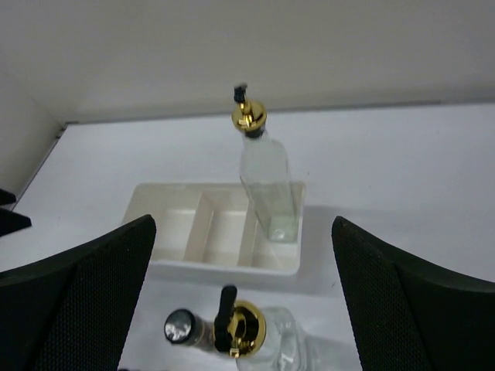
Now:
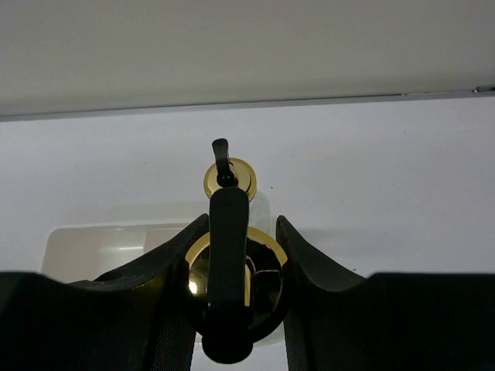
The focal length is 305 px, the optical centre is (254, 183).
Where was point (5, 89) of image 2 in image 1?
[122, 97]
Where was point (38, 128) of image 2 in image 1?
[138, 127]
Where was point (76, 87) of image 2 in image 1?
[168, 96]
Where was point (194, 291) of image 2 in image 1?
moved
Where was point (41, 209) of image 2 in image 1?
[132, 181]
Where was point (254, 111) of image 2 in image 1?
[301, 115]
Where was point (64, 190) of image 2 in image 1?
[149, 169]
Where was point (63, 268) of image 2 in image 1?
[140, 214]
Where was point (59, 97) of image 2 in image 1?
[156, 104]
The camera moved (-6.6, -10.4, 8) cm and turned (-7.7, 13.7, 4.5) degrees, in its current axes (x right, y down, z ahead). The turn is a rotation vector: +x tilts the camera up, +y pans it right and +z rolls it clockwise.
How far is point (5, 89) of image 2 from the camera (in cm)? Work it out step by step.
In image 1: (122, 97)
Lens distortion: small
Without the rotation = (122, 97) rotated by (7.7, -13.7, -4.5) degrees = (3, 49)
Parallax in y = 49 − 89 = -40 px
Pixels from centre = 49 − 183 = -134 px
Depth = (focal length × move down − pixels from centre × move ahead) / parallax = (305 × (-10.4) − (-134) × 8) / (-40) = (-3172 − (-1072)) / (-40) = -2100 / (-40) = 52.5 cm
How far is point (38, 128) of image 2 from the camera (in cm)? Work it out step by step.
In image 1: (138, 127)
Lens distortion: small
Without the rotation = (138, 127) rotated by (7.7, -13.7, -4.5) degrees = (31, 86)
Parallax in y = 86 − 128 = -42 px
Pixels from centre = 86 − 183 = -97 px
Depth = (focal length × move down − pixels from centre × move ahead) / parallax = (305 × (-10.4) − (-97) × 8) / (-42) = (-3172 − (-776)) / (-42) = -2396 / (-42) = 57.0 cm
